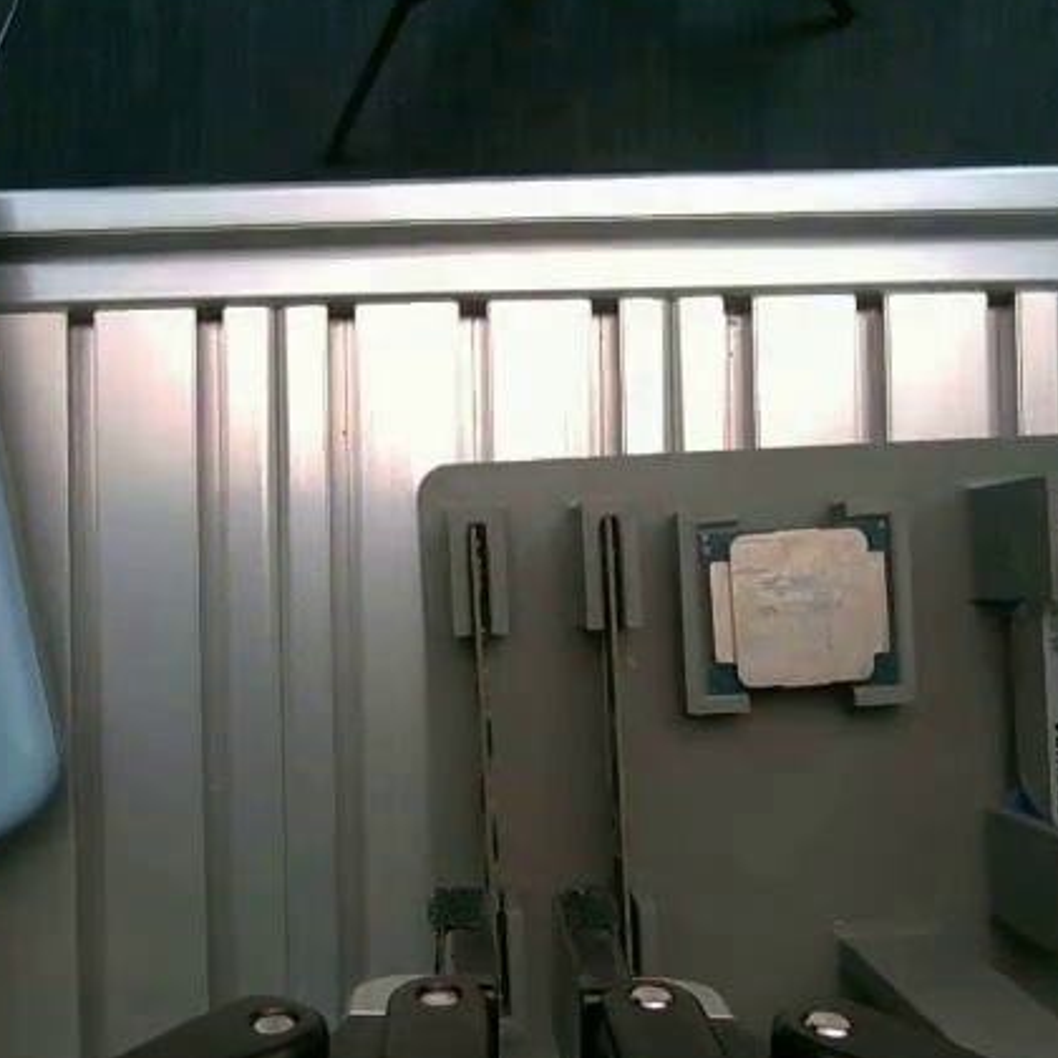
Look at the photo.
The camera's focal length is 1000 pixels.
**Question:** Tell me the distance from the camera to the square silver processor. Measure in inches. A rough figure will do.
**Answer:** 11 inches

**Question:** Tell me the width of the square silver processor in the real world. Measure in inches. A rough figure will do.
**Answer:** 2 inches

